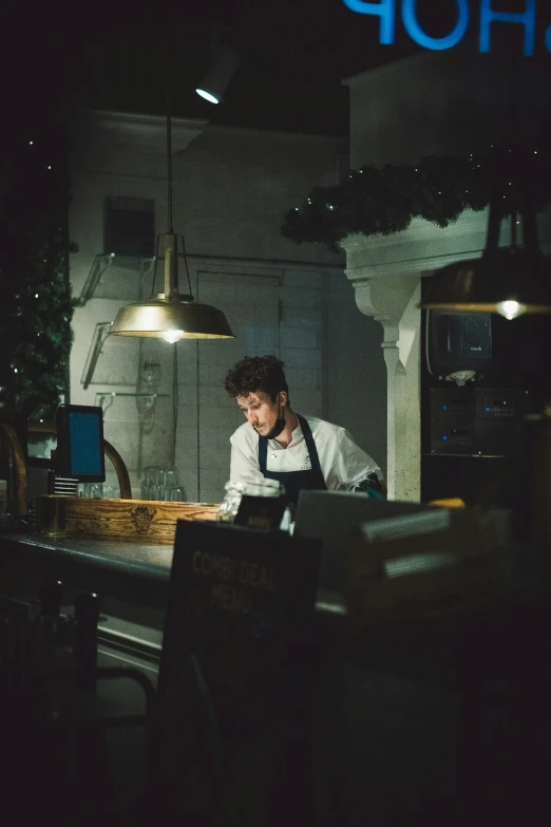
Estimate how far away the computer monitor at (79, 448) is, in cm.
442.6
